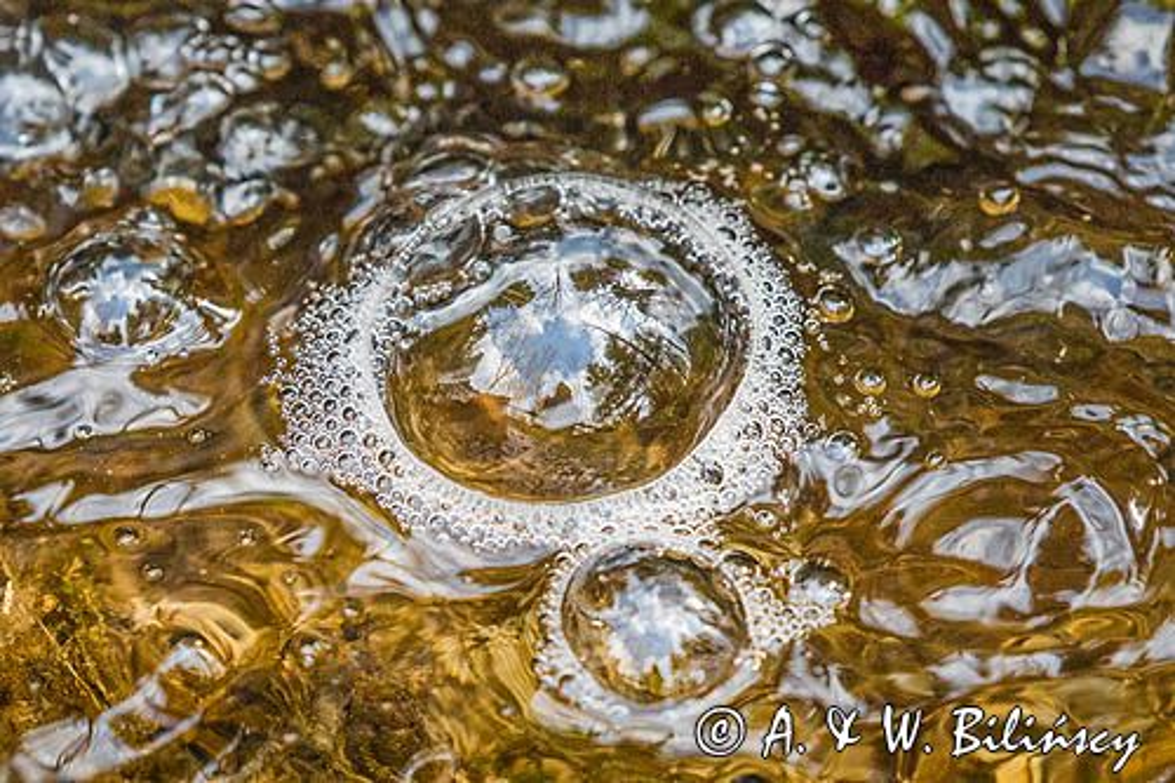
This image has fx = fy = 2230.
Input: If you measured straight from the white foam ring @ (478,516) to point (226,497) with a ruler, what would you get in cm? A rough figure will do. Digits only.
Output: 3
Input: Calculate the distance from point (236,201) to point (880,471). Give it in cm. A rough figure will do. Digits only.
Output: 10
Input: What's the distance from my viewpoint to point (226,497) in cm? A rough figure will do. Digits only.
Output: 29
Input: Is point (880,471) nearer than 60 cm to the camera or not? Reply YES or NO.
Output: YES
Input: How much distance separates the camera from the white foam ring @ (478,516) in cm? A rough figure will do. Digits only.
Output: 29
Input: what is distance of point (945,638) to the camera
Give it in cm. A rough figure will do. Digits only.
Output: 28
